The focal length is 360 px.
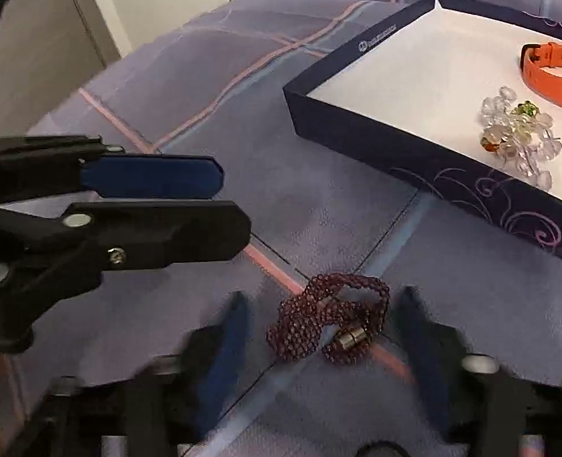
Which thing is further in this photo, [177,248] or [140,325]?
[140,325]

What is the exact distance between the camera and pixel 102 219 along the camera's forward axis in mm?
84

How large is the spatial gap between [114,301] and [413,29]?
0.886 ft

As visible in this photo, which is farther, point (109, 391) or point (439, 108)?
point (439, 108)

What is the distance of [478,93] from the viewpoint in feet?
0.58

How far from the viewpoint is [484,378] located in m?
0.06

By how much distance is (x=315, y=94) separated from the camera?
0.623 ft

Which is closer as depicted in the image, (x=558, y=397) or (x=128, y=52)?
(x=558, y=397)

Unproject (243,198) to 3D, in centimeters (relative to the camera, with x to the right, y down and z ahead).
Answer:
(-1.9, -1.5, 17.7)

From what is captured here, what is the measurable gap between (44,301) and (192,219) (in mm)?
46

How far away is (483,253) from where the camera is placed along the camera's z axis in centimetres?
12.4

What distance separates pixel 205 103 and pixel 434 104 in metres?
0.16

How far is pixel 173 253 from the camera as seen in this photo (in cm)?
9.3

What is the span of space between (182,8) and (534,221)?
87.2 centimetres

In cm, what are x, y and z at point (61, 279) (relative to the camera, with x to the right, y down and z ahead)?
(-5.1, 1.2, 7.0)

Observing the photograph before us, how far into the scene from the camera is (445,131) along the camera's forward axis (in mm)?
167

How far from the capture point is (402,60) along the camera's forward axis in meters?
0.22
